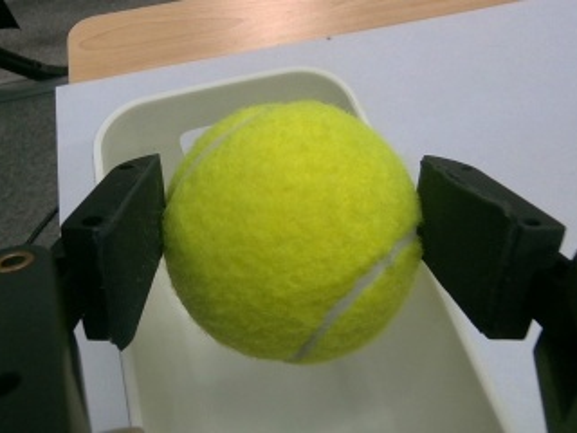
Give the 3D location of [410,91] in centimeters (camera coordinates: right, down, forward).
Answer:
(8.5, -8.8, 27.8)

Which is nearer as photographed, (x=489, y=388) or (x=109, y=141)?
(x=489, y=388)

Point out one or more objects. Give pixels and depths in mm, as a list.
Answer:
- bin [155,118]: 157 mm
- ball [293,228]: 87 mm

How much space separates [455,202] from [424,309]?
0.169 ft

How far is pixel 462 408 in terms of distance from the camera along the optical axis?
121 millimetres

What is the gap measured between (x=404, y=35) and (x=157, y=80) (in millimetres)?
189

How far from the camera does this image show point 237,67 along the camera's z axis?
281 mm

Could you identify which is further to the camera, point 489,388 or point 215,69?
point 215,69

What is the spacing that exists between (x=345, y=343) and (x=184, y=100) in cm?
11.3

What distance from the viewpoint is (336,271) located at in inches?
3.50

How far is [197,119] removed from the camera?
16.3 centimetres

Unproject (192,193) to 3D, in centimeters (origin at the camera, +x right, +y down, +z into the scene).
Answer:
(-2.4, -0.6, 9.5)

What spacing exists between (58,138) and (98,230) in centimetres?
22.1

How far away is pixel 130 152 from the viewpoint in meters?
0.16

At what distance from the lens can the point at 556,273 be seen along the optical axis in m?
0.08

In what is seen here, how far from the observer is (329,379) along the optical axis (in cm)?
19.4

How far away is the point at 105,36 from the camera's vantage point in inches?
12.69
